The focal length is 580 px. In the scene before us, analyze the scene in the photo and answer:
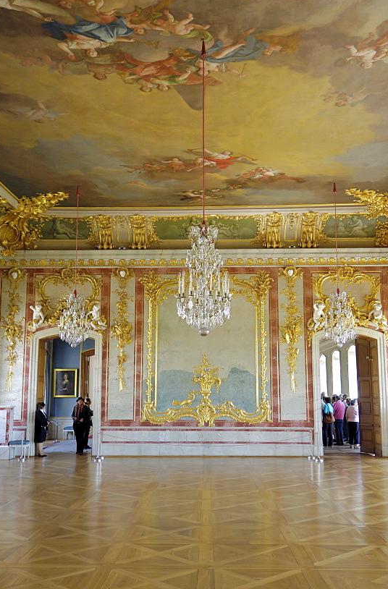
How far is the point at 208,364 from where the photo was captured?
45.8 feet

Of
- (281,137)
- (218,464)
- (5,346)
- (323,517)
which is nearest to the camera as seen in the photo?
(323,517)

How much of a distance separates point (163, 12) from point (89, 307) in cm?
891

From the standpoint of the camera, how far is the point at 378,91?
813 centimetres

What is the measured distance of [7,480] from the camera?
989 cm

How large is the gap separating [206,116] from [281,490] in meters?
5.85

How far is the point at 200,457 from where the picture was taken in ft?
43.6

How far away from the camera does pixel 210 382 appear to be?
1387 cm

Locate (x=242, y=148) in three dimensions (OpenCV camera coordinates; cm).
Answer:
(84, -256, 1018)

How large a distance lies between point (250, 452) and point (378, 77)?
8.91 m

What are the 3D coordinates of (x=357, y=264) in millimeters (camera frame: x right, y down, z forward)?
(4076, -744, 14343)

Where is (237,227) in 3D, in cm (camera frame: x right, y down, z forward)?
(107, -166, 1436)

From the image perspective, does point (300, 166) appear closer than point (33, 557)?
No

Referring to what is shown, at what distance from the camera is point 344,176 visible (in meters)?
11.6

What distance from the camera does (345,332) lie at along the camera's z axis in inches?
484

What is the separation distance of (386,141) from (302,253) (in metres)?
4.82

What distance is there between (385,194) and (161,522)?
8902 mm

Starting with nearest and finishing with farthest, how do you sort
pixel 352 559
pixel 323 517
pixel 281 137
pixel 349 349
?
pixel 352 559
pixel 323 517
pixel 281 137
pixel 349 349

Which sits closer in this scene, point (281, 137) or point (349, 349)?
point (281, 137)

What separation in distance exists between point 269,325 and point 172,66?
7858 millimetres

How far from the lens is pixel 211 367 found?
1394cm

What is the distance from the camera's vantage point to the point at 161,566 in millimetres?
4935

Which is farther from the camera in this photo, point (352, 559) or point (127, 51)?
point (127, 51)
